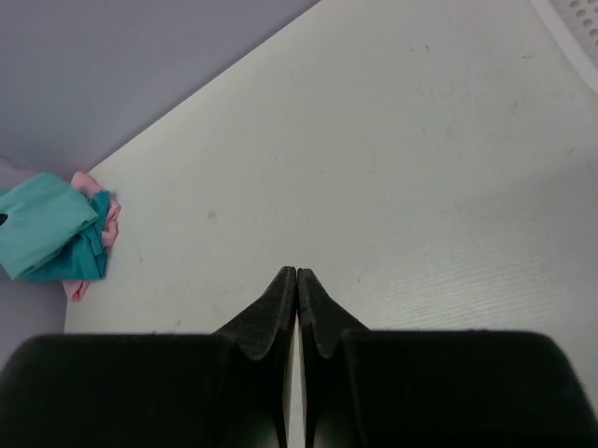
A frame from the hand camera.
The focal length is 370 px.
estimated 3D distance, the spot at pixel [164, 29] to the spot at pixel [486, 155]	491 mm
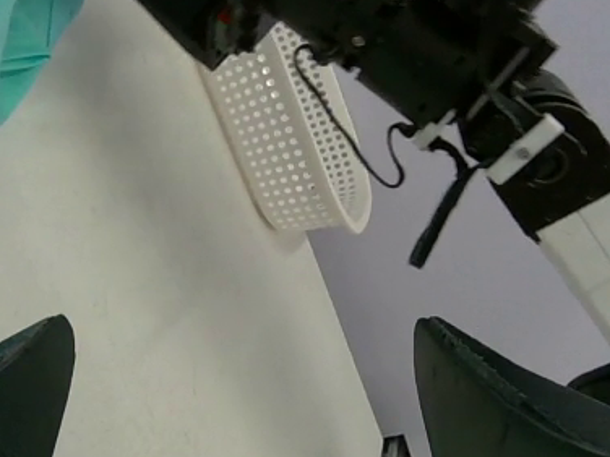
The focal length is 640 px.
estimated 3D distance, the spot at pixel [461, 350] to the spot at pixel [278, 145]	506 mm
